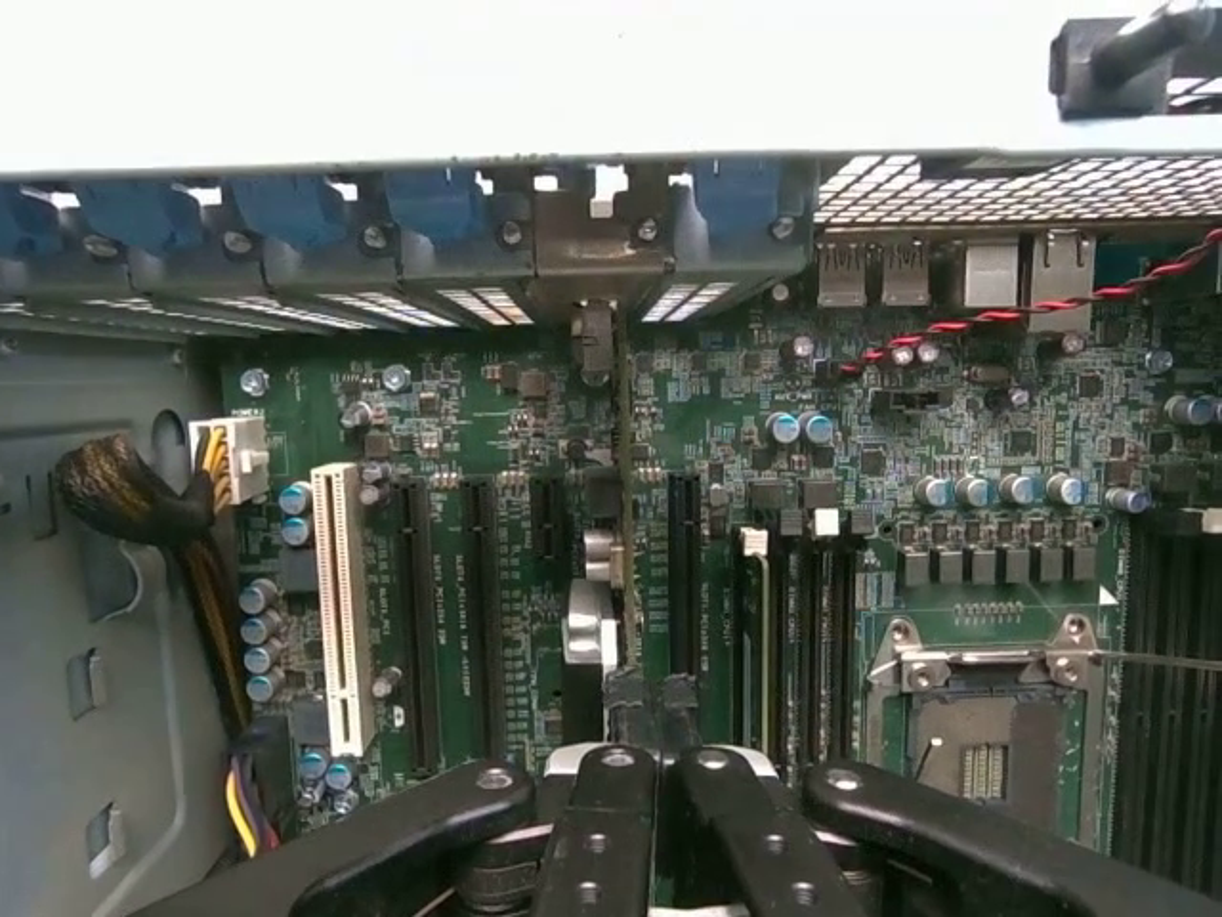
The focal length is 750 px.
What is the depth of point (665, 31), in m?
0.07
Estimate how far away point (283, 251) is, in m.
0.11
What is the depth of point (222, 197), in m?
0.11
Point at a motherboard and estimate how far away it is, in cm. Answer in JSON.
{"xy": [812, 507], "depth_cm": 22.4}
